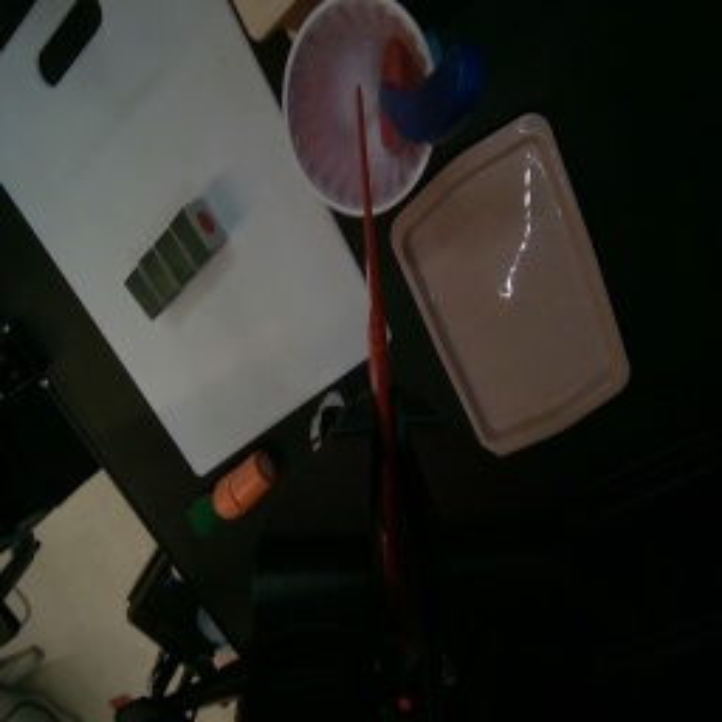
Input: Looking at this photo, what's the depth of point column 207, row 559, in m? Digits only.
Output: 0.584
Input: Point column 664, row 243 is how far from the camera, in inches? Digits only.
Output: 15.1
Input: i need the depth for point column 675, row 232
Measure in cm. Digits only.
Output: 37.9
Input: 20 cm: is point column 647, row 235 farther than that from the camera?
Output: Yes.
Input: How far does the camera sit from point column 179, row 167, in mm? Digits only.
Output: 416
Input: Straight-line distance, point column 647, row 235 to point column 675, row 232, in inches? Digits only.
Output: 0.9
